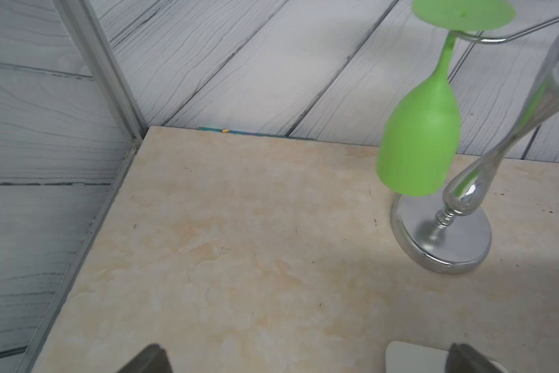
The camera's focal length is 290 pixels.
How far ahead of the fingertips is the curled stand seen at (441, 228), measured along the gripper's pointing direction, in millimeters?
291 millimeters

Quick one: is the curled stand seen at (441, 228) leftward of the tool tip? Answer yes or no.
no

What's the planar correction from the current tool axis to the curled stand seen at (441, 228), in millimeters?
211 millimeters right and 148 millimeters down

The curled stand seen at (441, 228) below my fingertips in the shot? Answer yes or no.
no

